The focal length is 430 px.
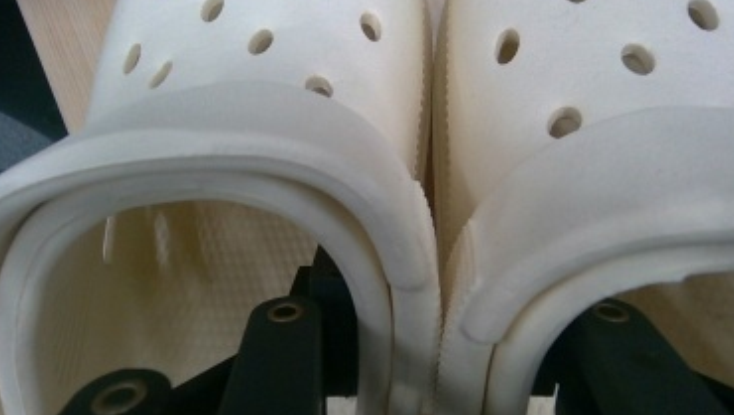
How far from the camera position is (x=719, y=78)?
0.245 feet

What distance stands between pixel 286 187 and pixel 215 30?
0.161ft

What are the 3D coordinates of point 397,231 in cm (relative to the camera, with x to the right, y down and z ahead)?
(0.5, 0.4, 6.6)

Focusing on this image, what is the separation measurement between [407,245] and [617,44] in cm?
5.8

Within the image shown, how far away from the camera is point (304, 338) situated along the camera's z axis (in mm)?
65

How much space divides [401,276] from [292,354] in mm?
20

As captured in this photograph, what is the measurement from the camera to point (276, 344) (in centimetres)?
6.3

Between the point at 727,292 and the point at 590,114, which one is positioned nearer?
the point at 590,114

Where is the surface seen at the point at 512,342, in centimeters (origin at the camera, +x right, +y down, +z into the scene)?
(2.2, 2.1, 6.5)

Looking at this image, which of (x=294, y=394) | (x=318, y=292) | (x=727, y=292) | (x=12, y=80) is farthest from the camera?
(x=12, y=80)

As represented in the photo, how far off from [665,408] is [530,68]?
6.3cm

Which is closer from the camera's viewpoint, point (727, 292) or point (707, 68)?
point (707, 68)

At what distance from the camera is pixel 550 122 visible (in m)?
0.079

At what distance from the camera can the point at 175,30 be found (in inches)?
3.84

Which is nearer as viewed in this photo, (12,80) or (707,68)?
(707,68)

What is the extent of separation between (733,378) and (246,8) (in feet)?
0.537

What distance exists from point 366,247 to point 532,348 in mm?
30

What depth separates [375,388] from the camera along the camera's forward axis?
76 millimetres

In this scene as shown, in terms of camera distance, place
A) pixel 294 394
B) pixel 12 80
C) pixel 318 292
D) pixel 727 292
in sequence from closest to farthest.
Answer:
pixel 294 394 → pixel 318 292 → pixel 727 292 → pixel 12 80

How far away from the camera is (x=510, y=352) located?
6.5 cm

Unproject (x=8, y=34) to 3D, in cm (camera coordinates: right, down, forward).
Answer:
(-22.5, -10.8, 28.0)

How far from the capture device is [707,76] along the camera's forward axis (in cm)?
7.5

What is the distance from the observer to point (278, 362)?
0.059 m
